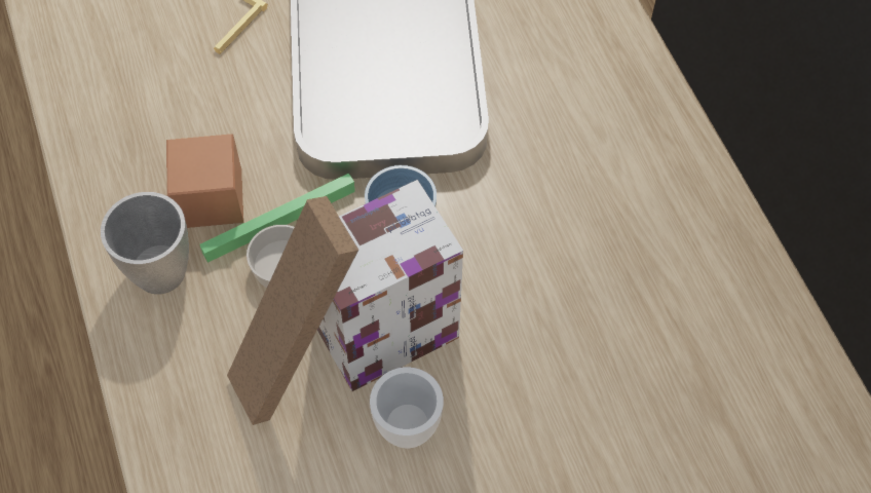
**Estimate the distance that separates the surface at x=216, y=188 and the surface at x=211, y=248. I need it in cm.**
5 cm

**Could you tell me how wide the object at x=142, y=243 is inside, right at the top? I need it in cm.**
5 cm

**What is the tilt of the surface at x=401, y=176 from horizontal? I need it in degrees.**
87°

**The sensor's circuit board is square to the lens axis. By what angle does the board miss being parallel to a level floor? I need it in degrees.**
30°

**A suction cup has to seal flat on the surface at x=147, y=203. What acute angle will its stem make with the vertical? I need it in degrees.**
87°

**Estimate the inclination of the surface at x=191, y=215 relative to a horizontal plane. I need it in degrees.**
90°

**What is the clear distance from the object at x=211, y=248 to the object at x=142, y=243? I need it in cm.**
1 cm

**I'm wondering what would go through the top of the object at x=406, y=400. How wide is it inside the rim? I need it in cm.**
4 cm

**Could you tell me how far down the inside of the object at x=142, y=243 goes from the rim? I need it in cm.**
6 cm

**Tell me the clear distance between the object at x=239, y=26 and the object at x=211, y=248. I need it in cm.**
16 cm

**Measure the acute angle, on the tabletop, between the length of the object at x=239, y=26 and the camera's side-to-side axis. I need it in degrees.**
56°

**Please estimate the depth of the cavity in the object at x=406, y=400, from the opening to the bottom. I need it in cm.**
4 cm

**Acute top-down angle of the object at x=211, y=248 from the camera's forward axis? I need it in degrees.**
59°

